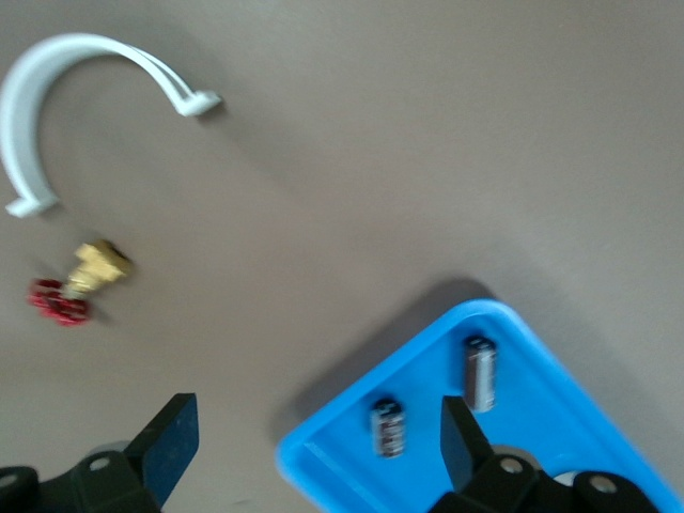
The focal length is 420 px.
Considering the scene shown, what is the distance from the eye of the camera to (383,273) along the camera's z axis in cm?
36.4

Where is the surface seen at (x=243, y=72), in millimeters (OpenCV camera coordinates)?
(-80, -148, 322)

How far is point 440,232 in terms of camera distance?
0.35 metres

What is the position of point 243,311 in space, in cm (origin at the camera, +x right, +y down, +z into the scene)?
(-9.4, 4.6, 38.2)

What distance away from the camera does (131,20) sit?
316 millimetres

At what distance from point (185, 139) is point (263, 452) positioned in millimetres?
315

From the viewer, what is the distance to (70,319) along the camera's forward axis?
1.156 feet

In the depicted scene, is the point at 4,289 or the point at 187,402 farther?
the point at 4,289

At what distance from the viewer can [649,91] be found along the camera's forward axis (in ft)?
1.02

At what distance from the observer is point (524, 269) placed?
0.36 meters

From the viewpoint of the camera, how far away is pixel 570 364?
379 millimetres

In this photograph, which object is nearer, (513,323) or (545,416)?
(513,323)

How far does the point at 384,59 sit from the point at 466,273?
18.6cm

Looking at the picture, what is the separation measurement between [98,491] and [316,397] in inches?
12.69

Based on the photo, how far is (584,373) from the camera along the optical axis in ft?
1.25

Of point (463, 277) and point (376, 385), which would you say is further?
point (376, 385)

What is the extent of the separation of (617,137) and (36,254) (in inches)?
19.96

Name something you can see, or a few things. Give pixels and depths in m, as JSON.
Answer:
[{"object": "white curved clip", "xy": [43, 86], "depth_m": 0.331}, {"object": "red handle", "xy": [62, 305], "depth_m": 0.356}]
